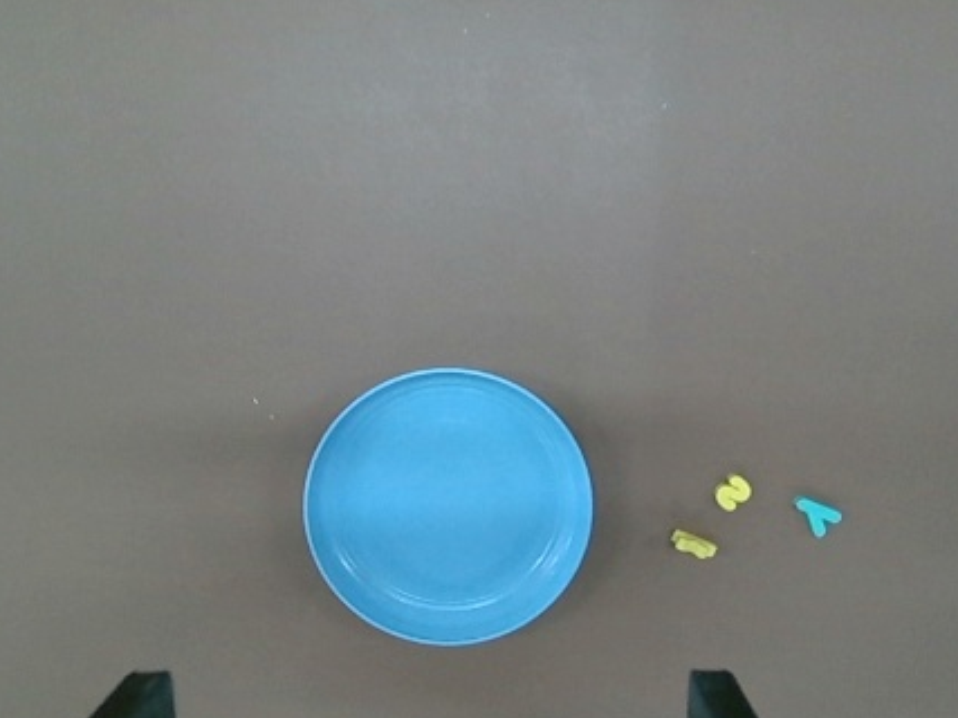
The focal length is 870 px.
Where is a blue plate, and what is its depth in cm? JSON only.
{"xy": [449, 488], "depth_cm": 61.6}
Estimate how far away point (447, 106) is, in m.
0.586
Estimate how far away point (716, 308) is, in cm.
60.7
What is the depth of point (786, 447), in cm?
62.1
